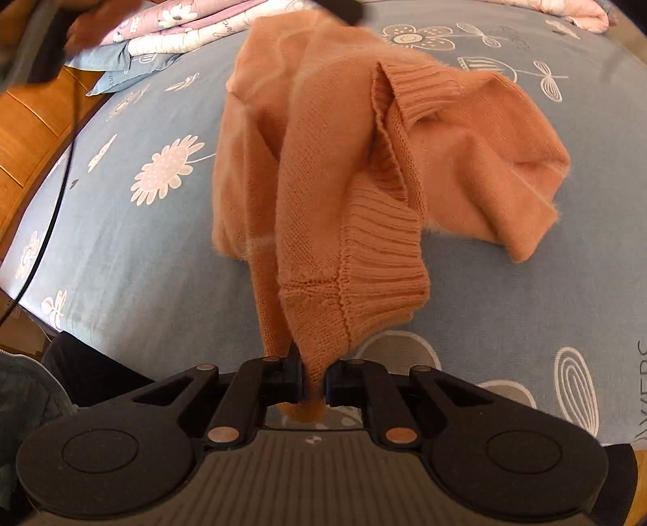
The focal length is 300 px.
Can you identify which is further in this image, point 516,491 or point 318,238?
point 318,238

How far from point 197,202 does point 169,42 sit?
3.012 ft

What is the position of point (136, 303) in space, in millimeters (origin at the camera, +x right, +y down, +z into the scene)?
(-214, 28, 305)

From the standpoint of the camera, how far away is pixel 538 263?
7.76 inches

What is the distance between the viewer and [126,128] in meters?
0.590

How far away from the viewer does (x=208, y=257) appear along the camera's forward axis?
29.8 centimetres

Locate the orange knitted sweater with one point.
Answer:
[364,162]

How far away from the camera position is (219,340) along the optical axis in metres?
0.252

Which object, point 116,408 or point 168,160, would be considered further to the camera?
point 168,160

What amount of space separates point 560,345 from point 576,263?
0.075 m

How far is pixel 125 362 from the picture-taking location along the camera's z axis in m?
0.273

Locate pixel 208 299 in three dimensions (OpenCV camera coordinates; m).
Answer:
(-0.107, 0.019, 0.276)

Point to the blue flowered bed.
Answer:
[121, 243]

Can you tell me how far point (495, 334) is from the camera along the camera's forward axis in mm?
188

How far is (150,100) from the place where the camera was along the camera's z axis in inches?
24.69

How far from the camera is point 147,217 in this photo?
1.202 feet

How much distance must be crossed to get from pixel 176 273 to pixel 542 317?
34.8cm

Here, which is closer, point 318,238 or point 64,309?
point 318,238

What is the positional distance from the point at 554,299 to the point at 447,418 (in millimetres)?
197
